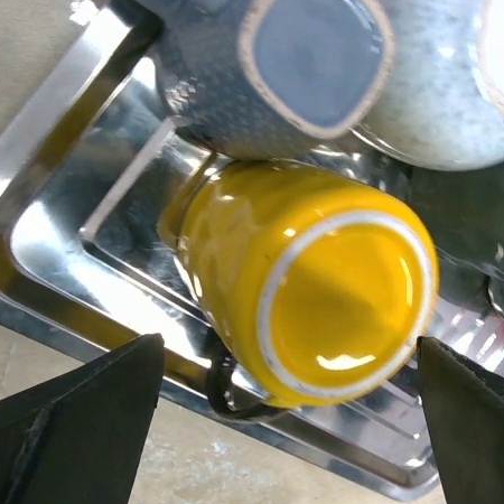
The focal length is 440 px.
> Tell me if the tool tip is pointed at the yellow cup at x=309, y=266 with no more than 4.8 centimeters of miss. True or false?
true
